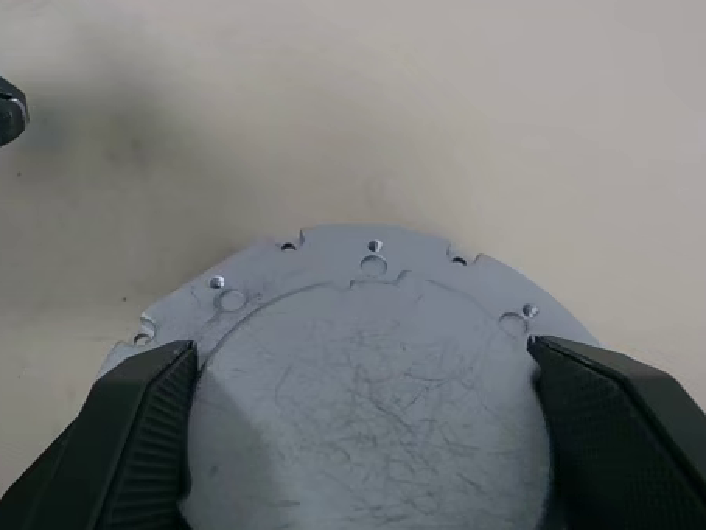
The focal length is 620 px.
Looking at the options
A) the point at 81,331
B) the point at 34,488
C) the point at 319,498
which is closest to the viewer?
the point at 34,488

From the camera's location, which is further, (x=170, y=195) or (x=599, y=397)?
(x=170, y=195)

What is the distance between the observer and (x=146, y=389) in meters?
0.072

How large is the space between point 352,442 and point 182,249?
6.8 centimetres

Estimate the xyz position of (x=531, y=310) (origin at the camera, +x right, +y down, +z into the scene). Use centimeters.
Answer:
(3.0, 0.8, 10.7)

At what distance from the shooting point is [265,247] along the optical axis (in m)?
0.110

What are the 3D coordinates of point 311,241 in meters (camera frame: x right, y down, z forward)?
(-0.007, -0.004, 0.110)

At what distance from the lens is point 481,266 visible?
0.111 metres

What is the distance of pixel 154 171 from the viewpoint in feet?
0.474

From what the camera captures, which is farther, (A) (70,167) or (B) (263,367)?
(A) (70,167)

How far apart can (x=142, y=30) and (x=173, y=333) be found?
0.102 metres

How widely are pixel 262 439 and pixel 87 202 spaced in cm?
8.1

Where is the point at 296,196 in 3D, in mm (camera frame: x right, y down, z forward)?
(-13, -16, 144)

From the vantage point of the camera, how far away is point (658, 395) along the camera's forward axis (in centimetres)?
7.4

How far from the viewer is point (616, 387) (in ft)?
0.249

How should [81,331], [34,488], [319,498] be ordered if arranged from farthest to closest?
[81,331]
[319,498]
[34,488]

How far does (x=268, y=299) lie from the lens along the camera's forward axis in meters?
0.102

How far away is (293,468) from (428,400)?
23 millimetres

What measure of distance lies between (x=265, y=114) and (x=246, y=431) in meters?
0.092

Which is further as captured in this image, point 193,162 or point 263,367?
point 193,162

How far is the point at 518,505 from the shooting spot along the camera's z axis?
8.5 cm

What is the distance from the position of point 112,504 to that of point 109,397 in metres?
0.015

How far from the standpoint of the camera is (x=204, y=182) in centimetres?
14.4
